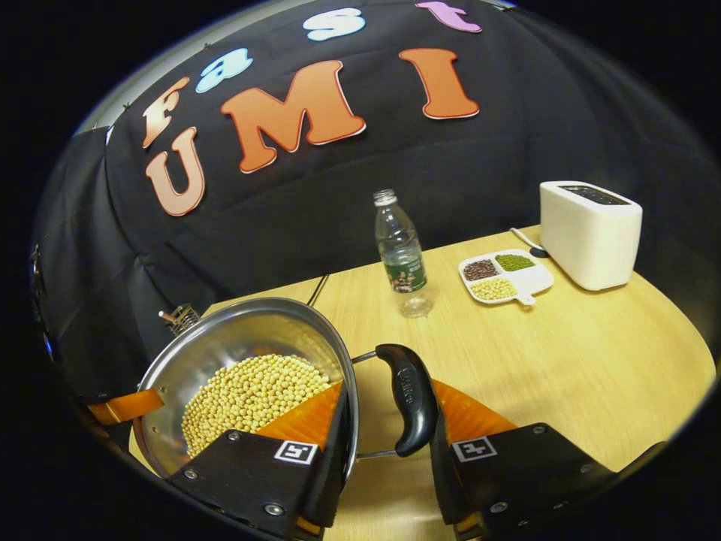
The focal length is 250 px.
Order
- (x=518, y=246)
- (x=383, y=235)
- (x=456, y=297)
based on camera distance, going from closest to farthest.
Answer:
(x=383, y=235)
(x=456, y=297)
(x=518, y=246)

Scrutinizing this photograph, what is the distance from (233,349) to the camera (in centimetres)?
23.8

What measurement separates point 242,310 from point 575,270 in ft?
1.58

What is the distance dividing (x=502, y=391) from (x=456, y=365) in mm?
76

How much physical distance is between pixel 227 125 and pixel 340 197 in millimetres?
459

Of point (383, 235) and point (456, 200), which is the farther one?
point (456, 200)

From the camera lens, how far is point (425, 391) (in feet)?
0.31

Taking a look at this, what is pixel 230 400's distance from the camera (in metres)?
0.18

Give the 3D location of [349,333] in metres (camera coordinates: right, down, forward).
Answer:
(-0.020, 0.127, 0.410)

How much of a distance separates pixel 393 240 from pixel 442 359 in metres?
0.20

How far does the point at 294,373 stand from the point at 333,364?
5.5cm

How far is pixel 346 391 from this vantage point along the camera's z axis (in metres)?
0.11

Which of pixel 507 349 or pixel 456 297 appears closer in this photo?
pixel 507 349

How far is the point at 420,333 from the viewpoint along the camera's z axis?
1.163 ft

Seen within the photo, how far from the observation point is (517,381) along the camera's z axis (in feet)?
0.69

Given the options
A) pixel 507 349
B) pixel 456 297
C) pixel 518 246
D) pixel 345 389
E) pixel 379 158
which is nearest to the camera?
pixel 345 389

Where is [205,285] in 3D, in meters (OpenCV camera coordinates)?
(-0.627, 0.064, 0.818)

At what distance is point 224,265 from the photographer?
2.479 ft

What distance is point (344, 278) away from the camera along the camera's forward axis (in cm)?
62.4

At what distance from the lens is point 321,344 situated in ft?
0.61

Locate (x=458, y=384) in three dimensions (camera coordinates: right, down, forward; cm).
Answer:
(11.6, 15.6, 24.2)

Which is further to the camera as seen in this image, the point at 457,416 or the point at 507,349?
the point at 507,349

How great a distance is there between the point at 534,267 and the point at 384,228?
0.30 meters
